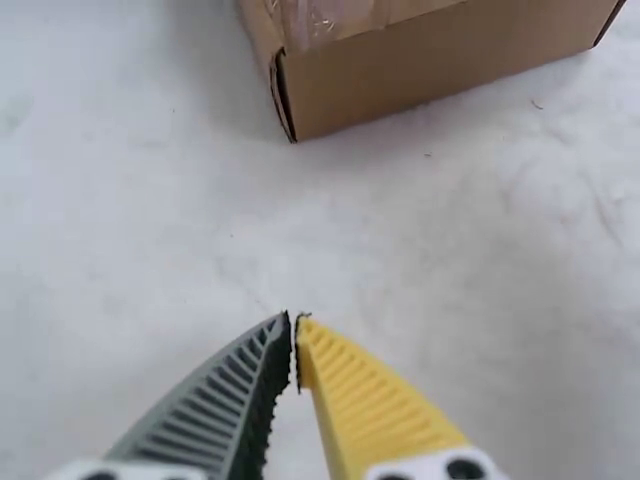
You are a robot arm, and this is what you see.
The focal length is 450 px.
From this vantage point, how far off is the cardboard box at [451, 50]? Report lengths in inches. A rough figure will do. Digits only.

7

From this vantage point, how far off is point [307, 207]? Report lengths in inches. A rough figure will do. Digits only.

8

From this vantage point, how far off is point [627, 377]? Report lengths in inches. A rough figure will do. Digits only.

6

